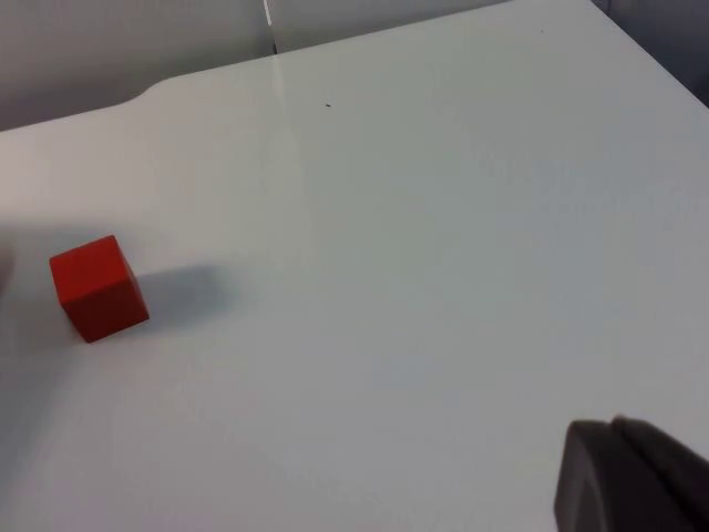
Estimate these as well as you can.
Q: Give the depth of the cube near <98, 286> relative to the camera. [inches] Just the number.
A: 18.9
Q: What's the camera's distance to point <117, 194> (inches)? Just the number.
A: 24.4
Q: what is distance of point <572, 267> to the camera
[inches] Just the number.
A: 20.4
